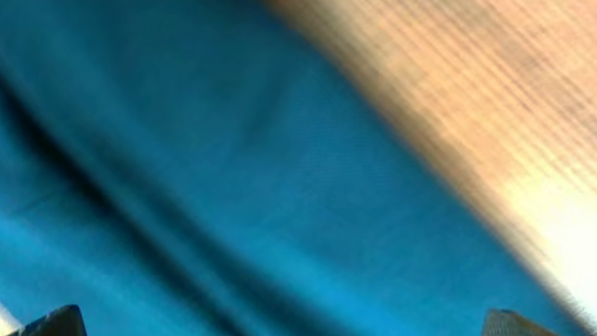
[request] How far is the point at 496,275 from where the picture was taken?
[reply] ~12.8 centimeters
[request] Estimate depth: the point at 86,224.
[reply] ~14.7 centimeters
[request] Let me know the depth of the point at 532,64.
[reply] ~11.4 centimeters
